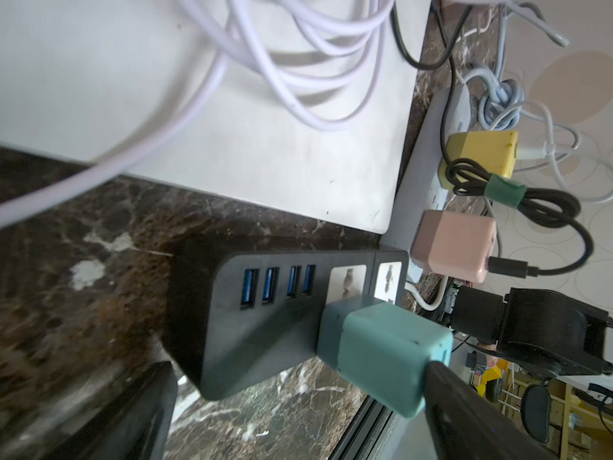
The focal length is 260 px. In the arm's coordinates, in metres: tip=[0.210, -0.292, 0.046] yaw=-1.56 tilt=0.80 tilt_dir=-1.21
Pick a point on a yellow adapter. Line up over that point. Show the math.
Yellow adapter: at (488, 147)
Where the gripper would land: (275, 359)
Offset right in the picture: about 0.189 m
Offset up in the picture: about 0.083 m
Picture right, in the arm's axes = (cos(yaw), sin(yaw)) = (cos(-1.56), sin(-1.56)) = (0.011, -1.000)
Picture up, in the arm's axes = (-sin(yaw), cos(yaw)) = (1.000, 0.011)
Move = offset right * picture right + offset up * picture up = 0.189 * (0.011, -1.000) + 0.083 * (1.000, 0.011) = (0.085, -0.188) m
Target = tip + move = (0.210, -0.292) + (0.085, -0.188) = (0.295, -0.480) m
Length of the move = sqrt(0.085^2 + (-0.188)^2) = 0.206 m
Lined up already (within 0.02 m)? 0.206 >= 0.02, so no
